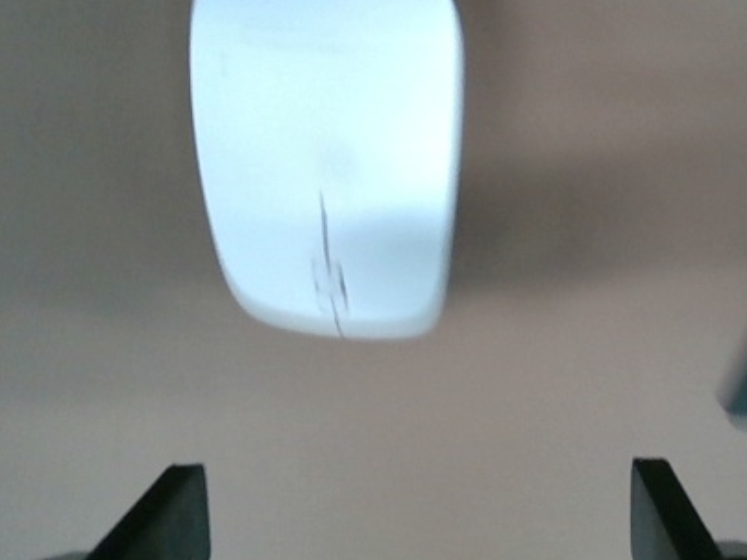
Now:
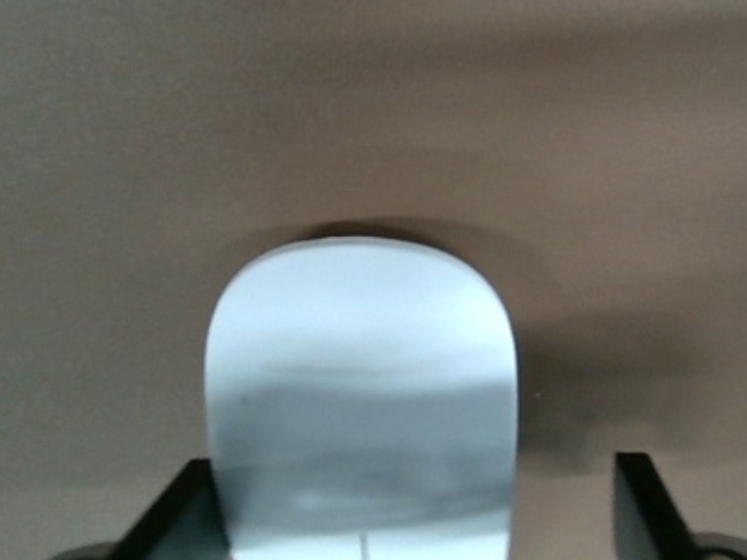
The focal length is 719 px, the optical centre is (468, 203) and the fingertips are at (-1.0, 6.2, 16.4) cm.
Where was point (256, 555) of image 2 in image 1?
[230, 229]
